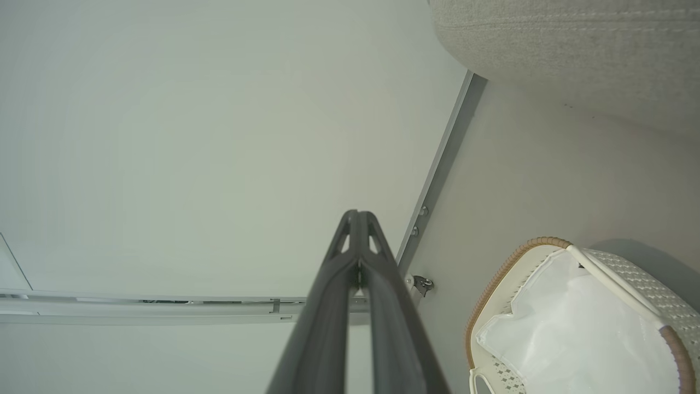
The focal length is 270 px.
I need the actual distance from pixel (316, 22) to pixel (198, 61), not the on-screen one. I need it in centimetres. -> 26.6
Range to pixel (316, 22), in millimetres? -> 566
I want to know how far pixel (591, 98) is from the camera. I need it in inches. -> 8.5
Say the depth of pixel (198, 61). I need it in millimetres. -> 563
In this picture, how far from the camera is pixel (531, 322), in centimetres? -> 44.1
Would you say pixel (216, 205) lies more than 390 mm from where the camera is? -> yep
